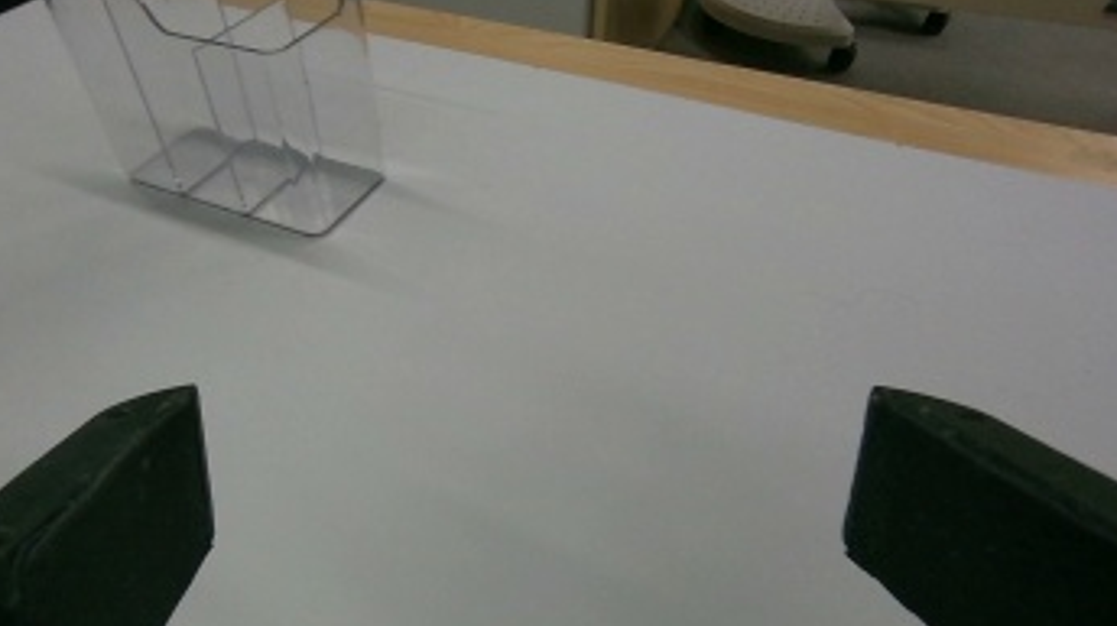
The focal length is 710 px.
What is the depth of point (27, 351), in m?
0.279
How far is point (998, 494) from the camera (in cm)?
7.2
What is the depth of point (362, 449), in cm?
23.9
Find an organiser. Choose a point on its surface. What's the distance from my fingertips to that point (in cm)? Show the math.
Where the fingertips would meet: pixel (518, 410), depth ≈ 11.2 cm
Organiser: pixel (222, 63), depth ≈ 26.9 cm
Forward = object depth − fingertip depth = 26.9 − 11.2 = 15.7 cm
Right of the fingertips ≈ -10.1 cm
Down from the fingertips ≈ -12.3 cm
Straight-line distance = √(forward² + right² + down²) = √(15.7² + (-10.1)² + (-12.3)²) = 22.4 cm
